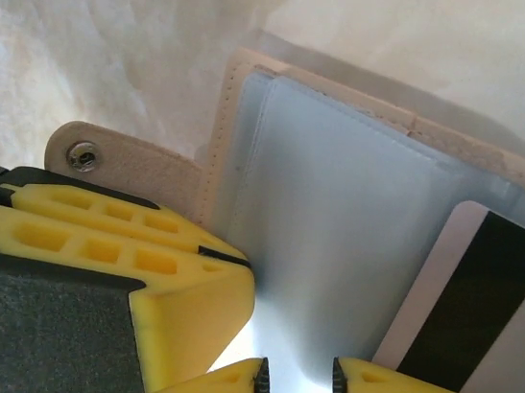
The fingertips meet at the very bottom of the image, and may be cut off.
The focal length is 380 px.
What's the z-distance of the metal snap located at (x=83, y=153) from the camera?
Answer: 123 mm.
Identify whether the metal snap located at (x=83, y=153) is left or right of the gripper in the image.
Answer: Left.
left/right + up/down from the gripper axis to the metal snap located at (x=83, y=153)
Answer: Left 71 mm / up 43 mm.
